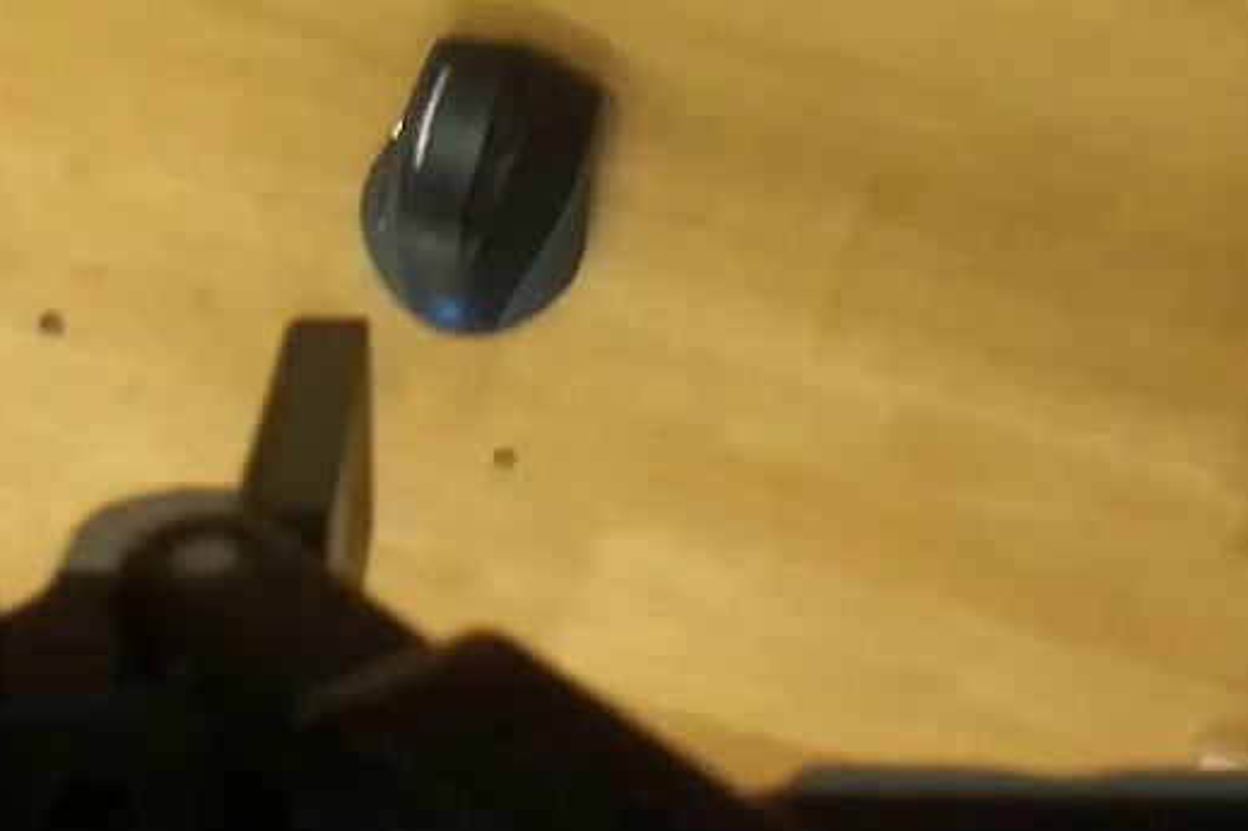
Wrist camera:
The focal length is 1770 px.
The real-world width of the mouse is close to 0.07m.
